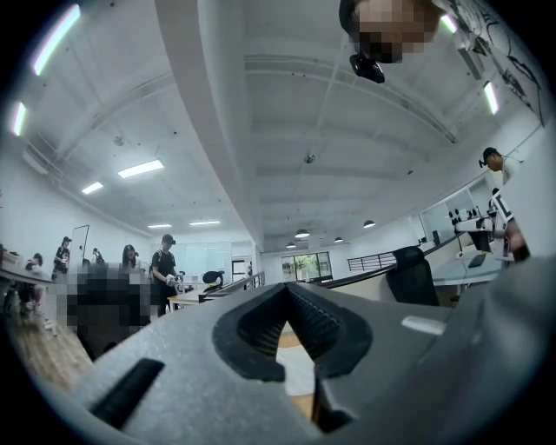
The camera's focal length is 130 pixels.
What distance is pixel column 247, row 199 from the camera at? roughly 212.6 cm
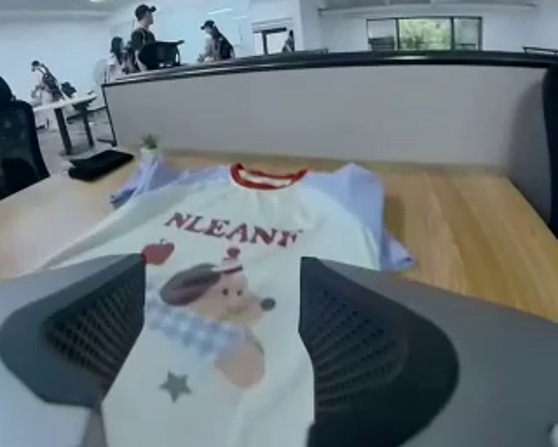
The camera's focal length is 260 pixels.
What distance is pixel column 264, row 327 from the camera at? roughly 31.4 cm
